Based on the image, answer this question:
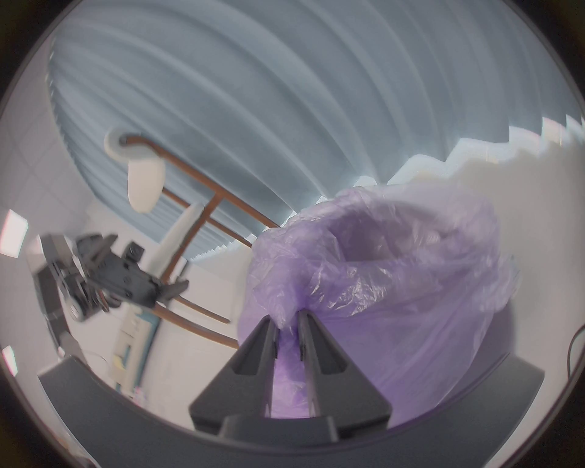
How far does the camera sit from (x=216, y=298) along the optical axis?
1.011 metres

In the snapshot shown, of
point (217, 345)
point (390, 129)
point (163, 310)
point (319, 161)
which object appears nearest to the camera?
point (163, 310)

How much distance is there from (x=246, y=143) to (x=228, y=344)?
0.660 metres

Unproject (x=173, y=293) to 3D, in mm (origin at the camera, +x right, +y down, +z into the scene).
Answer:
(-153, 76, 166)

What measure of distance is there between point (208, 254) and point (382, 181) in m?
2.030

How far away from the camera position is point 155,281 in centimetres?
18.1

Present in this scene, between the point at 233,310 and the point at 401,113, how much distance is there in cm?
107.0

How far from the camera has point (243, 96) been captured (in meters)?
0.347

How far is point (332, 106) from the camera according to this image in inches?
12.65

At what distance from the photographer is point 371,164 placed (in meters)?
0.424

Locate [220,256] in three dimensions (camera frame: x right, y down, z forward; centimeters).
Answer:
(-69.6, 20.9, 145.4)

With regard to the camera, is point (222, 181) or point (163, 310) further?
point (222, 181)

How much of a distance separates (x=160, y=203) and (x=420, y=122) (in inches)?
65.88

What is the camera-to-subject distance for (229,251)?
1.312m

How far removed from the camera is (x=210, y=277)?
134.7cm

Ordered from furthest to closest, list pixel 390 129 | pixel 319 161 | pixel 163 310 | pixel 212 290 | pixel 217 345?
pixel 212 290 → pixel 217 345 → pixel 319 161 → pixel 390 129 → pixel 163 310

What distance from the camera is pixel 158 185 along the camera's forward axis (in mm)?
491

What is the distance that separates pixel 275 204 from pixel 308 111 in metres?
0.465

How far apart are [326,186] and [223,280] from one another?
3.226ft

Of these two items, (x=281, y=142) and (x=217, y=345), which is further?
(x=217, y=345)

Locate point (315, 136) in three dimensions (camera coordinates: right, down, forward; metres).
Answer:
(0.076, -0.320, 0.459)

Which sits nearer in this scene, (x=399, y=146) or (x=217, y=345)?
(x=399, y=146)

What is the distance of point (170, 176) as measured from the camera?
69.0cm
